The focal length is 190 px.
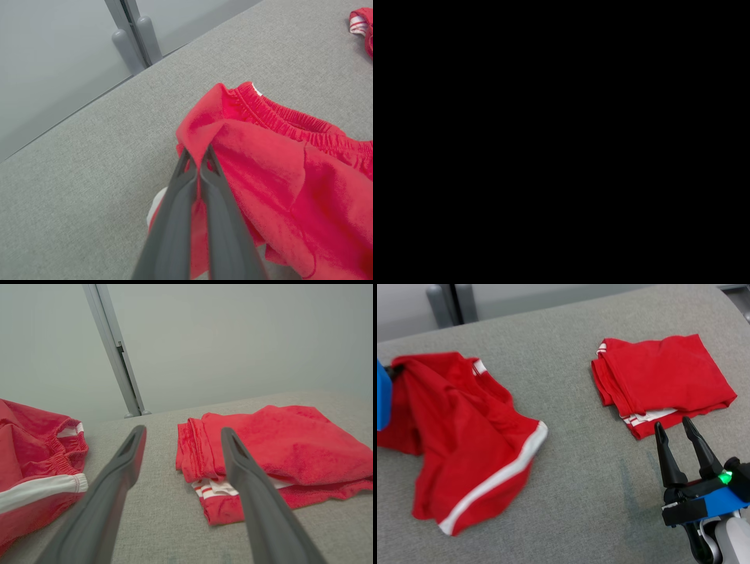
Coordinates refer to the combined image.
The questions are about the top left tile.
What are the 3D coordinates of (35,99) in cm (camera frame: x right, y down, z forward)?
(-37.4, -10.0, 49.1)

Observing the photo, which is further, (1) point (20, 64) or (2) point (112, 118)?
(1) point (20, 64)

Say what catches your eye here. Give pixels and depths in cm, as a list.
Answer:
- elastic waistband [304,130]: 19.7 cm

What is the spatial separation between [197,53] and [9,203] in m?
0.316

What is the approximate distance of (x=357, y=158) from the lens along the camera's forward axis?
0.175 m

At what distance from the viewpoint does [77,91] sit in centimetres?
54.4

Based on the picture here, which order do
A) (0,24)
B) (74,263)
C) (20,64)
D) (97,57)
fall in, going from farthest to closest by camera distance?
(97,57) → (20,64) → (0,24) → (74,263)

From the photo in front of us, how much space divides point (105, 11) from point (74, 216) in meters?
0.414

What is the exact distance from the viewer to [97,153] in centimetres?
24.7

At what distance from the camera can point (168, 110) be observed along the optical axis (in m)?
0.252

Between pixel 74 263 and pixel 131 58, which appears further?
pixel 131 58

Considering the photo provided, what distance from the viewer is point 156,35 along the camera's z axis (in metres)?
0.543

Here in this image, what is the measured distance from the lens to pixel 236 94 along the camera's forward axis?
207 millimetres

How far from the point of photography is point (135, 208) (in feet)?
0.704

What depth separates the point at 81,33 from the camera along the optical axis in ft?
1.383

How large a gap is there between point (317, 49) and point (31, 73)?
560 mm

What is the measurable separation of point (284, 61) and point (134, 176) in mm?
251

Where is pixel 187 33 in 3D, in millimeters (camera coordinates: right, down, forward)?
(2, -341, 596)
